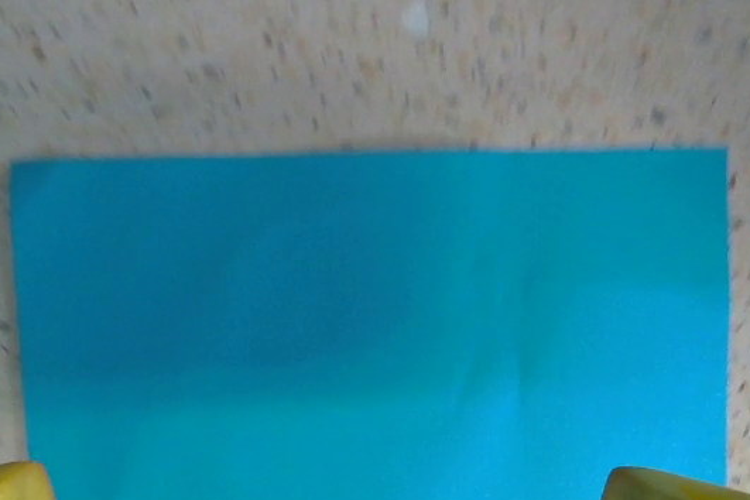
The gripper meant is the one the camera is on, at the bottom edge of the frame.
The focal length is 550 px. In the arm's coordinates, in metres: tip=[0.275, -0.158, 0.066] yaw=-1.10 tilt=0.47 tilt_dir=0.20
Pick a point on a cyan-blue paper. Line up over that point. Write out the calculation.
Cyan-blue paper: at (339, 391)
Where the gripper would land: (297, 416)
Gap right in the picture ≈ 0.011 m
Gap up in the picture ≈ 0.007 m
Picture right, in the arm's axes = (cos(yaw), sin(yaw)) = (cos(-1.10), sin(-1.10)) = (0.454, -0.891)
Picture up, in the arm's axes = (-sin(yaw), cos(yaw)) = (0.891, 0.454)
Move = gap right × picture right + gap up × picture up = 0.011 × (0.454, -0.891) + 0.007 × (0.891, 0.454) = (0.011, -0.007) m
New position = tip + move = (0.275, -0.158) + (0.011, -0.007) = (0.286, -0.165) m
Distance to move = √(0.011² + (-0.007)²) = 0.013 m
Already lined up (within 0.02 m)? 0.013 < 0.02, so yes
